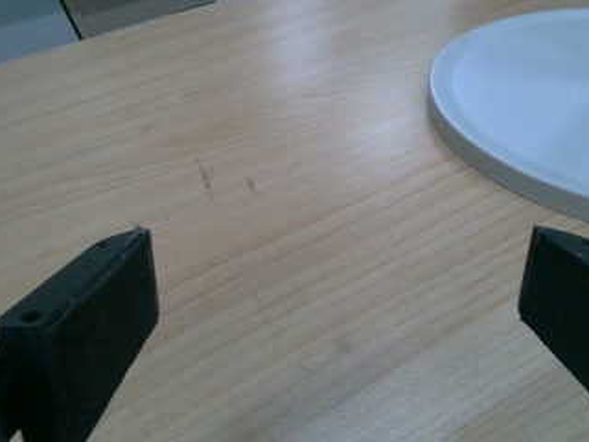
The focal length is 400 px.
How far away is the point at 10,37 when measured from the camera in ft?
3.501

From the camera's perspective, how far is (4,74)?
35.1cm

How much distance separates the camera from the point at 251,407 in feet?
0.433

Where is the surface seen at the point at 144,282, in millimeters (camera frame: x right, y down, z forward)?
(-34, 14, 90)

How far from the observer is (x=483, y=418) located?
121 millimetres

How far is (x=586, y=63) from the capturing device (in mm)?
232

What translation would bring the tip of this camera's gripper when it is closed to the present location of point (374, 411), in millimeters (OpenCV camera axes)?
(16, 53, 13)

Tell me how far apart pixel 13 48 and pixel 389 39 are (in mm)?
1192

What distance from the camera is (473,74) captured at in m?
0.237

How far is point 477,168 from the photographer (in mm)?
196

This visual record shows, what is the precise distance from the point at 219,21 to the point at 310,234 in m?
0.289

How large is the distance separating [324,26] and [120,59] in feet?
0.584

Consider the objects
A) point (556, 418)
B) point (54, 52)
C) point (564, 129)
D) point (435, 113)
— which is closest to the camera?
point (556, 418)

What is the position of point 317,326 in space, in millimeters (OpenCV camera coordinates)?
(9, 40, 149)

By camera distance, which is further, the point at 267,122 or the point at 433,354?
the point at 267,122

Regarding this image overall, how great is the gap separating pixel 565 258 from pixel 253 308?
11.0 centimetres

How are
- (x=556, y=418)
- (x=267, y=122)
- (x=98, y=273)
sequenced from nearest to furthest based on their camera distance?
(x=98, y=273), (x=556, y=418), (x=267, y=122)

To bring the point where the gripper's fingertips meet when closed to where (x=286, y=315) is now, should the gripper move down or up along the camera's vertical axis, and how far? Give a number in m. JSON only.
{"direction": "down", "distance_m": 0.029}

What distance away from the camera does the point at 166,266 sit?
0.179m

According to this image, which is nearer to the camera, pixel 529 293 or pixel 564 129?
pixel 529 293

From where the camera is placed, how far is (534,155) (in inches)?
7.24

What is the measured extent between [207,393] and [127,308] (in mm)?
69

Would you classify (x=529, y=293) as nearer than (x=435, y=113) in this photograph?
Yes

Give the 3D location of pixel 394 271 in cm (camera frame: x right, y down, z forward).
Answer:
(4.1, 2.1, 16.2)

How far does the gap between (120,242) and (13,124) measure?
0.268 metres

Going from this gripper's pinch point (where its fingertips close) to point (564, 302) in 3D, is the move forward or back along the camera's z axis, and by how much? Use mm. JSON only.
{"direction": "back", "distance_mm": 34}

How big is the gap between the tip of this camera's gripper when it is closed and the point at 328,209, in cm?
7.9
